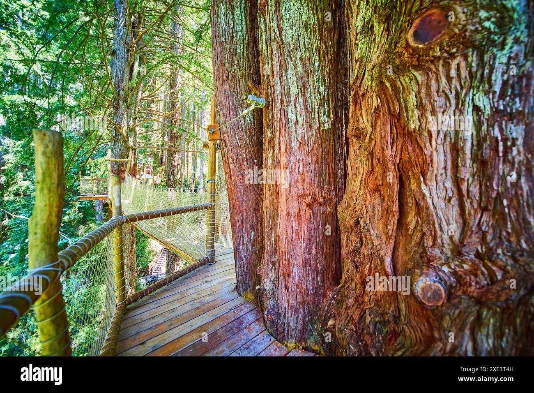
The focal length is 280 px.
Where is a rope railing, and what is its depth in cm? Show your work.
Location: (104, 254)
Endpoints: (0, 334), (215, 169)
Span in the image = sqrt((215 - 0)**2 + (334 - 169)**2) = 271 px
True span ~ 190.6 cm
Distance = focal length * true span / span in the image = 280 * 190.6 / 271 = 196.9 cm
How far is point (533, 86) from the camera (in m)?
1.057
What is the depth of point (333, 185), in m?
1.668
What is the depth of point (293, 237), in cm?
170.6
